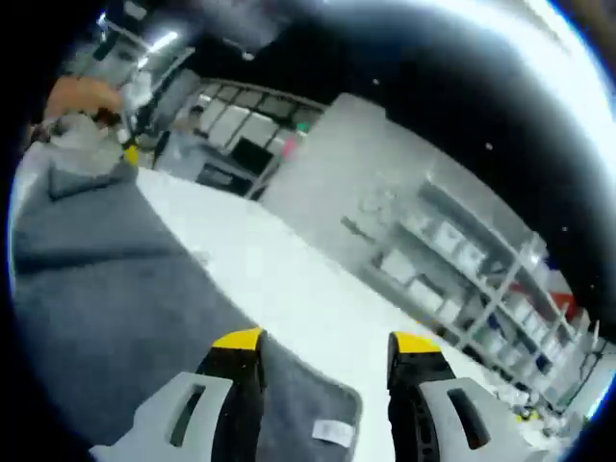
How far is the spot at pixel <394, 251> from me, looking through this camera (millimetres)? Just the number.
2103
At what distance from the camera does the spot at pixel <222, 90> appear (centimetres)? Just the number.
375.4
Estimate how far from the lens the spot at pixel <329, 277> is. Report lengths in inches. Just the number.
27.7
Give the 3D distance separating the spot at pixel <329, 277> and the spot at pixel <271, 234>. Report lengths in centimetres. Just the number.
26.1
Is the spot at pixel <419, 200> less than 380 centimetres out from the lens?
yes
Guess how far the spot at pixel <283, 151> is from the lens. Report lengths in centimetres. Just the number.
253.1
